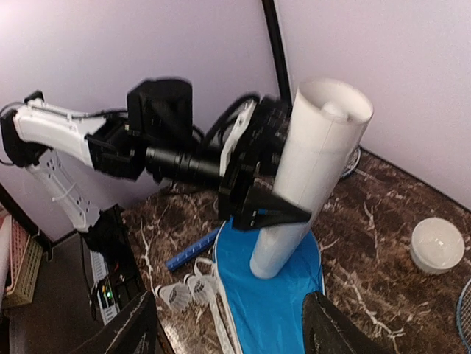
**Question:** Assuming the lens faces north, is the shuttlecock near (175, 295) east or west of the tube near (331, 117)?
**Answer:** west

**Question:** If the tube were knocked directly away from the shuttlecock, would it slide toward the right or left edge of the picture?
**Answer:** right

